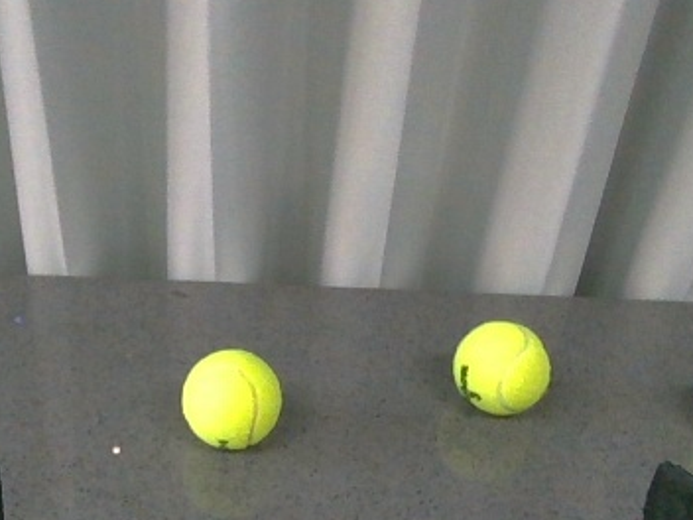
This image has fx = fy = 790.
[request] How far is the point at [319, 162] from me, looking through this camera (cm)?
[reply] It's about 71.9 centimetres away.
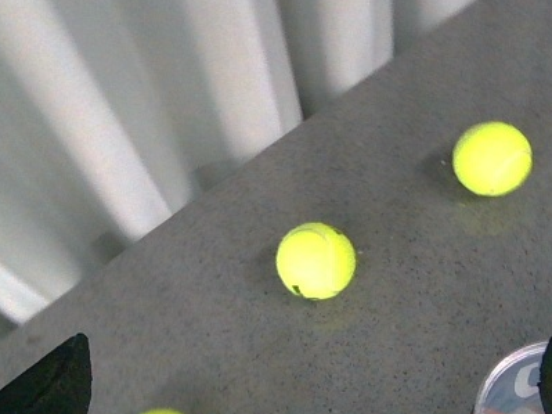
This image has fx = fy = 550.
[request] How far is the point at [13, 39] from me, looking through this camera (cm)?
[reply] It's about 40.3 centimetres away.
